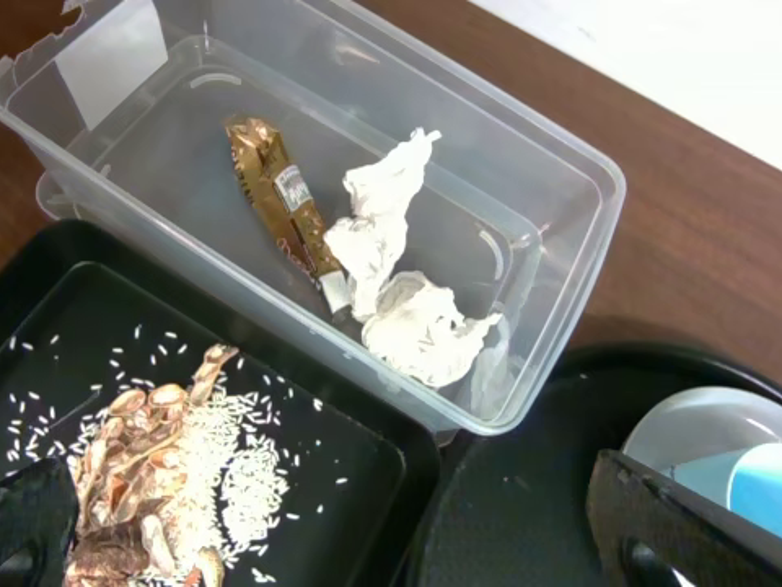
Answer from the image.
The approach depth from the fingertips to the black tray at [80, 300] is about 22.6cm.
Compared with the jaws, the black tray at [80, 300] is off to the left.
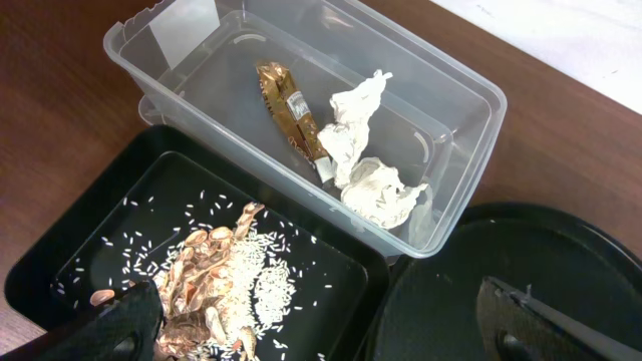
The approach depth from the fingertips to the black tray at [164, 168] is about 23.3cm.
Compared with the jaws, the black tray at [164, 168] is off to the left.
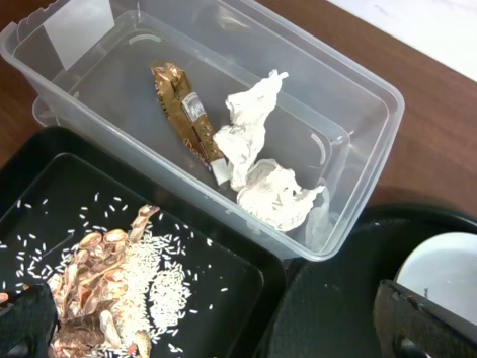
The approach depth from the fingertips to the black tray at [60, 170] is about 23.3cm.
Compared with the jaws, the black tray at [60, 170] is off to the left.
